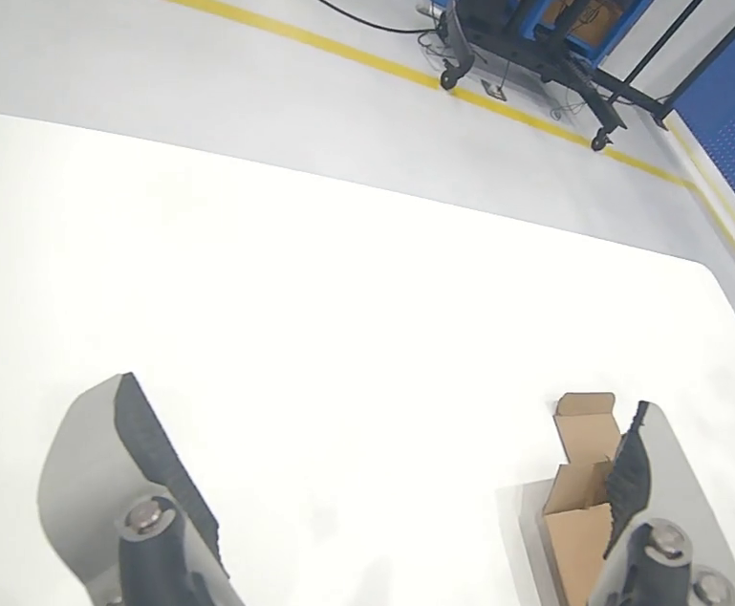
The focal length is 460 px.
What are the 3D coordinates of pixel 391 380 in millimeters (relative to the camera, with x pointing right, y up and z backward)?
(16, -54, -316)

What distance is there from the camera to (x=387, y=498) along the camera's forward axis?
0.866 feet

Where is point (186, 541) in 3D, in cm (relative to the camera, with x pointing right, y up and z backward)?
(-3.1, -3.9, -7.3)

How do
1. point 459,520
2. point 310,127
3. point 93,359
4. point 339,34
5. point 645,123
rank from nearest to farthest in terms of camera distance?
point 93,359 < point 459,520 < point 310,127 < point 339,34 < point 645,123

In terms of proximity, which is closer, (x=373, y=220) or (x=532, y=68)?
(x=373, y=220)

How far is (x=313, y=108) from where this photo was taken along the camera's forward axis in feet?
5.227

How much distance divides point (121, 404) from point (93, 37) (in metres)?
1.622

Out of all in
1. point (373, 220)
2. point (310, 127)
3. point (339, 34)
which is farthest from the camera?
point (339, 34)

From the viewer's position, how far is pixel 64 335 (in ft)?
0.808

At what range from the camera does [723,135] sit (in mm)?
2933

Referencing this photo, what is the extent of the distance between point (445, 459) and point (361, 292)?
13.6 cm

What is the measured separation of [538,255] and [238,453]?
1.211 ft

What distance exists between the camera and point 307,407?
0.278 metres

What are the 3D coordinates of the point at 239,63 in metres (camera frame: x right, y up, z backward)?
(-0.391, 0.730, -1.571)

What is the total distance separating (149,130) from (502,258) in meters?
1.109

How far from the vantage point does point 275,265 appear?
12.97 inches

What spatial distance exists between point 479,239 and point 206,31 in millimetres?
1519

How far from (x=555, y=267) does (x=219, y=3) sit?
1.723m

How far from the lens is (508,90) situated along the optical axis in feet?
7.784

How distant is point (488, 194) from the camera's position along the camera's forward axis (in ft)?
5.718

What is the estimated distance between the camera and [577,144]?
7.848ft

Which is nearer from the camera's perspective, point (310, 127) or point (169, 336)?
point (169, 336)

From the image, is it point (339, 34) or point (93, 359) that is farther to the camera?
point (339, 34)
